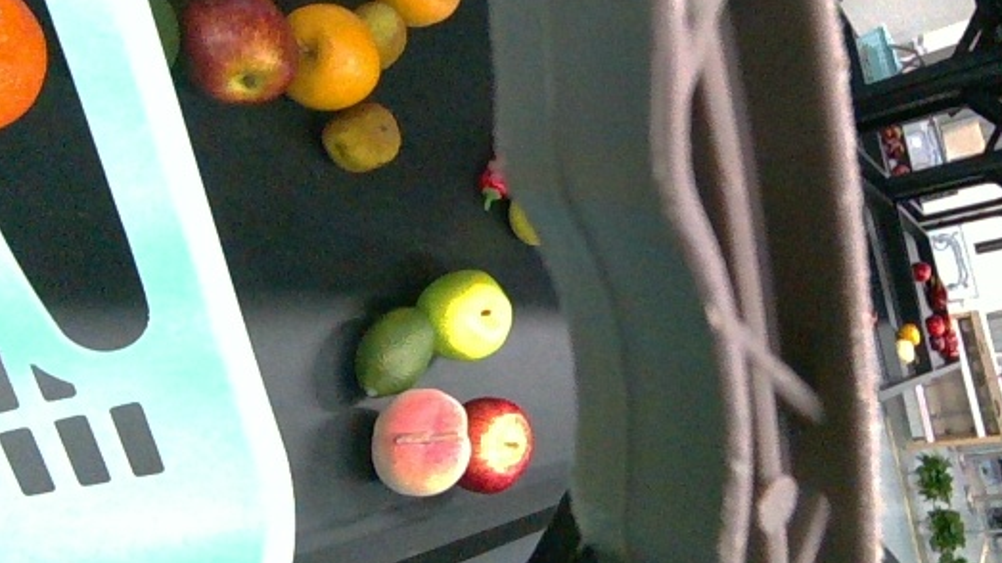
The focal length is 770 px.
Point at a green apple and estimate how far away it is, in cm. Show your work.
Location: (468, 309)
Opposite edges: (451, 272), (485, 357)
Size in pixels = sqrt((485 - 451)^2 + (357 - 272)^2) = 92 px
Physical size: about 7.9 cm
Depth = focal length * physical size / size in pixels = 770 * 7.9 / 92 = 66.1 cm
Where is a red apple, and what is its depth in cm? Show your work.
Location: (242, 50)
Opposite edges: (188, 53), (291, 32)
Size in pixels = sqrt((291 - 188)^2 + (53 - 32)^2) = 105 px
Physical size: about 6.7 cm
Depth = focal length * physical size / size in pixels = 770 * 6.7 / 105 = 49.1 cm
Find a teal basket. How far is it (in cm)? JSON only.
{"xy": [144, 485], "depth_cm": 21.0}
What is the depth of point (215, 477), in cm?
20.7
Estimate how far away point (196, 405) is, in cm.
20.5
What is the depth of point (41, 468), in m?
0.222
